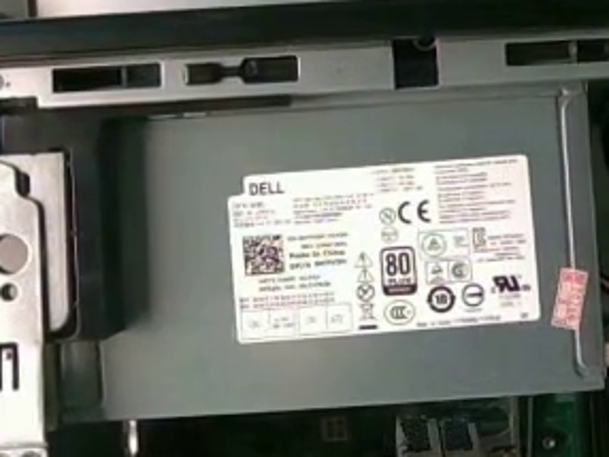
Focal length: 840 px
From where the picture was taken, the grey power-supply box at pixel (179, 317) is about 0.22 metres away.
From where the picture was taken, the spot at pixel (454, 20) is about 0.20 metres away.
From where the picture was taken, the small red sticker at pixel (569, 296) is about 0.21 metres away.
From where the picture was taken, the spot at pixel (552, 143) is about 0.21 metres away.
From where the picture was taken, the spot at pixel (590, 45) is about 0.20 metres away.
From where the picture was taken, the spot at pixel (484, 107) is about 0.21 metres away.
